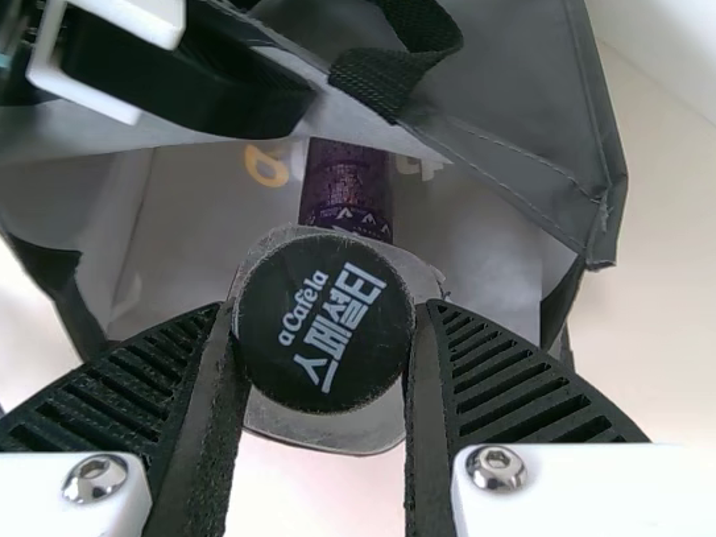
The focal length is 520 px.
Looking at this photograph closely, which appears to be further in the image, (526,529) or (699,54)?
(699,54)

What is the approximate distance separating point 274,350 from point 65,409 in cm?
4.0

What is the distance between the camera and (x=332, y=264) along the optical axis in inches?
4.16

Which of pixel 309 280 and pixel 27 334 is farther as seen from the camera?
pixel 27 334

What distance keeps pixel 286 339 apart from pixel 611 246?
108mm

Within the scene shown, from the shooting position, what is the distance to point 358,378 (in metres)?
0.108

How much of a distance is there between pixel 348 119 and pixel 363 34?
0.164ft

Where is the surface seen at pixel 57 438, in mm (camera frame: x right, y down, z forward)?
(-44, 25, 74)

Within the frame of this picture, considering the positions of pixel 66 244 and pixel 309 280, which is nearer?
pixel 309 280

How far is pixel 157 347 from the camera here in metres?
0.100

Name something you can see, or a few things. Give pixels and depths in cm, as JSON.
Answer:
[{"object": "dark cap", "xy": [323, 322], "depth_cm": 10.6}]

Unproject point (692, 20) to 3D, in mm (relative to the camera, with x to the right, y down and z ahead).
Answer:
(242, -179, 371)

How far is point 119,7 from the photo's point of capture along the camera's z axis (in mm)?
148

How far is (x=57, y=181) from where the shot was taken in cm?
22.1

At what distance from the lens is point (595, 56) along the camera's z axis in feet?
0.716

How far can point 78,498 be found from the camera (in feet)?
0.195

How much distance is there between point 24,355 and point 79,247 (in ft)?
0.980

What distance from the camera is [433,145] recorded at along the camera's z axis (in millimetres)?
184
